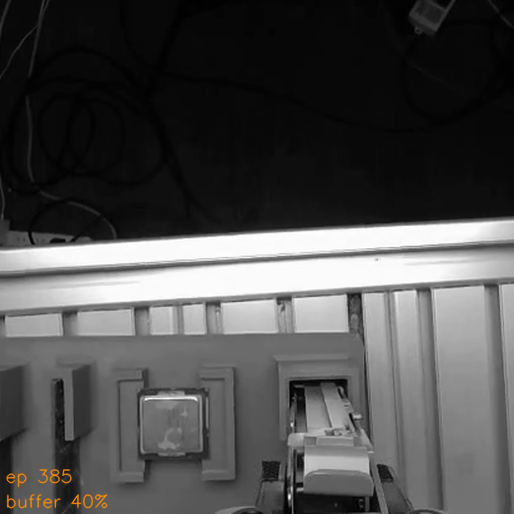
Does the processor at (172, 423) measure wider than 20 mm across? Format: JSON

{"answer": true}

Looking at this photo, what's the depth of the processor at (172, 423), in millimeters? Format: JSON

{"answer_mm": 255}

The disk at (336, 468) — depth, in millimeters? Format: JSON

{"answer_mm": 124}

